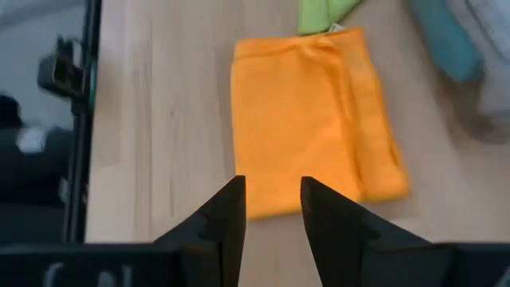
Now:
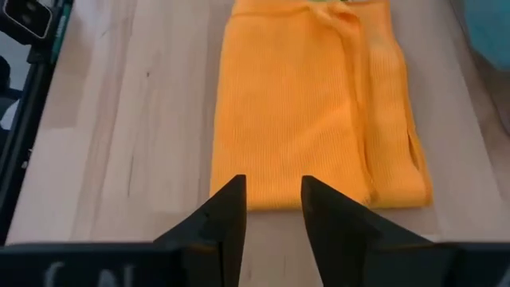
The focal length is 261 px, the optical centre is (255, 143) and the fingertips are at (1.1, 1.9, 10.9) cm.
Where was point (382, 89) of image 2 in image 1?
[364, 105]
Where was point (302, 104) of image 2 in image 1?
[301, 125]
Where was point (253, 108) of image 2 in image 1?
[262, 134]
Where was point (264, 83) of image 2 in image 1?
[268, 112]
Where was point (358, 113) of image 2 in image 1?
[348, 127]
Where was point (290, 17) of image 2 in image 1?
[281, 55]
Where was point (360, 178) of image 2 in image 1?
[353, 182]
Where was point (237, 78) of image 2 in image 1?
[246, 111]
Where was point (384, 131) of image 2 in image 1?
[369, 140]
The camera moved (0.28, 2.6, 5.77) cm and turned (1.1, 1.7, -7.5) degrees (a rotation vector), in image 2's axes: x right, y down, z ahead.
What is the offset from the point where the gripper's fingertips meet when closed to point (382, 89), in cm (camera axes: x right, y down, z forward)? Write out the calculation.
Same point in image 1: (364, 105)
Lens distortion: small
With the camera's turn undone = (364, 105) rotated by (-1.1, -1.7, 7.5) degrees = (358, 124)
Disparity in y = 124 - 89 = 35 px
Pixels from centre = 124 - 143 = -19 px
Depth = (focal length · move down - pixels from centre · move ahead) / disparity = (261 · 2.6 - (-19) · 5.77) / 35 = (678.6 - (-109.63)) / 35 = 788.23 / 35 = 22.5 cm
Right of the camera ≈ 11.1 cm
Down from the camera ≈ -4.7 cm
From the fingertips = (right, down, depth) - fingertips = (11.1, -4.7, 22.5) - (1.1, 1.9, 10.9) = (10.0, -6.6, 11.6) cm
Between the fingers? no
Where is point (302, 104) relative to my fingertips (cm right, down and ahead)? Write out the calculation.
Same point in image 1: (301, 125)
Lens distortion: small
With the camera's turn undone = (301, 125) rotated by (-1.1, -1.7, 7.5) degrees = (295, 136)
Disparity in y = 136 - 104 = 32 px
Pixels from centre = 136 - 143 = -7 px
Depth = (focal length · move down - pixels from centre · move ahead) / disparity = (261 · 2.6 - (-7) · 5.77) / 32 = (678.6 - (-40.39)) / 32 = 718.99 / 32 = 22.5 cm
Right of the camera = (x - centre x) · depth / focal length = (302 - 255) · 22.5 / 261 = 4.1 cm
Down from the camera = (y - centre y) · depth / focal length = (104 - 143) · 22.5 / 261 = -3.4 cm
From the fingertips = (right, down, depth) - fingertips = (4.1, -3.4, 22.5) - (1.1, 1.9, 10.9) = (3.0, -5.3, 11.6) cm
Between the fingers? no
